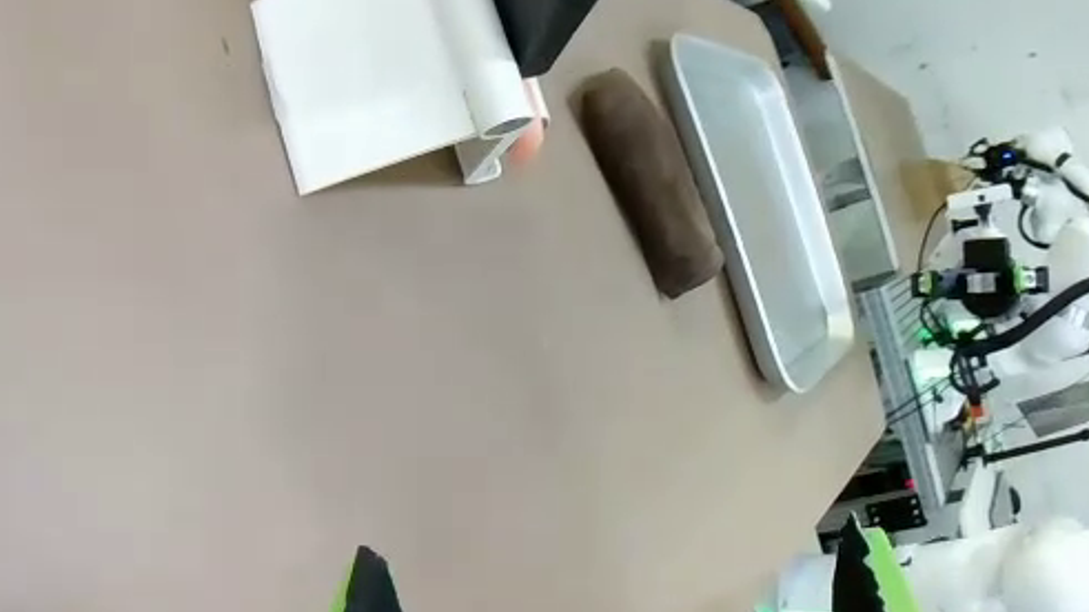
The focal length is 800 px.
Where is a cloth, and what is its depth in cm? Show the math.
Location: (646, 176)
Edges: (599, 71), (701, 285)
Size in pixels = sqrt((701 - 599)^2 + (285 - 71)^2) = 237 px
True size: about 18.3 cm
Distance = focal length * true size / size in pixels = 800 * 18.3 / 237 = 61.8 cm
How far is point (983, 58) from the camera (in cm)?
356.0
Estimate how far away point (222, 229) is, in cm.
30.6
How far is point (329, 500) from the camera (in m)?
0.325
